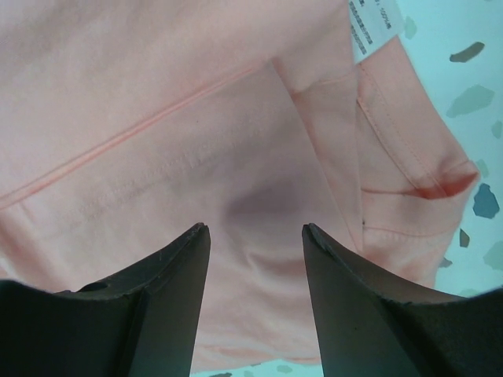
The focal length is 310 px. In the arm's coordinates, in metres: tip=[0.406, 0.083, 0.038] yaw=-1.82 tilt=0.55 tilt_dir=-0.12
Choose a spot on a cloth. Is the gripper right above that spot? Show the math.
Cloth: pixel (156, 117)
Spot straight below the gripper: (258, 210)
Offset right in the image ≈ -0.052 m
Offset up in the image ≈ 0.052 m
Image right, in the arm's axes = (cos(yaw), sin(yaw)) = (cos(-1.82), sin(-1.82)) = (-0.247, -0.969)
Image up, in the arm's axes = (-sin(yaw), cos(yaw)) = (0.969, -0.247)
Move = offset right × image right + offset up × image up = -0.052 × (-0.247, -0.969) + 0.052 × (0.969, -0.247) = (0.063, 0.038) m
Goal = tip + move = (0.406, 0.083) + (0.063, 0.038) = (0.469, 0.121) m
Distance to move = √(0.063² + 0.038²) = 0.074 m
Lined up (within 0.02 m)? 0.074 ≥ 0.02, so no
